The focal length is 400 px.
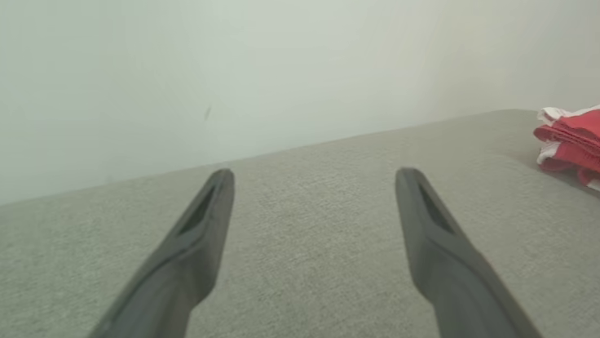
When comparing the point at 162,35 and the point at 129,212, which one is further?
the point at 162,35

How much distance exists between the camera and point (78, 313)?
0.18 metres

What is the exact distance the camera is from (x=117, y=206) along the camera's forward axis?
28.1 cm

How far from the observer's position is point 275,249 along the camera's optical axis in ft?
0.79

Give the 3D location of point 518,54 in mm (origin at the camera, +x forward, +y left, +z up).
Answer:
(716, -407, 213)

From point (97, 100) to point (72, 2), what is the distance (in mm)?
100

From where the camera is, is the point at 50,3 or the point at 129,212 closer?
the point at 129,212

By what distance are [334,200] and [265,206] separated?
53mm

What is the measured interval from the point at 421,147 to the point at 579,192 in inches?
5.84

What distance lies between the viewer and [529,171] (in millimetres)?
373

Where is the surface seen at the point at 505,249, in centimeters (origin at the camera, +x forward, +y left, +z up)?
(25.1, -13.3, -5.2)

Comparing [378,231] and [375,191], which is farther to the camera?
[375,191]

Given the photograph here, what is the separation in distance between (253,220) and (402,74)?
1.556 feet

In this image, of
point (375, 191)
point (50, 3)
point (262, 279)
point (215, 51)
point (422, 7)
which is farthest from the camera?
point (422, 7)

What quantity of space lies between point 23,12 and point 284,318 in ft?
1.27

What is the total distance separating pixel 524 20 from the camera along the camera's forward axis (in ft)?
2.25

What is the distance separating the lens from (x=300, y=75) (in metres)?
0.56

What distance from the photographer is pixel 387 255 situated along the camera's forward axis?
237 millimetres

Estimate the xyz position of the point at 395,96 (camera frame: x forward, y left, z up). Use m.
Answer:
(0.664, -0.163, 0.122)

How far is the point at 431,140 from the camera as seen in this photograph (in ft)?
1.44

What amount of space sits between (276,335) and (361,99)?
49.8 centimetres

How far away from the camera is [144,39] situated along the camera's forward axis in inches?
17.28

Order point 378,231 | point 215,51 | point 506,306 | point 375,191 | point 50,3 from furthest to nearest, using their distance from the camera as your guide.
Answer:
point 215,51
point 50,3
point 375,191
point 378,231
point 506,306
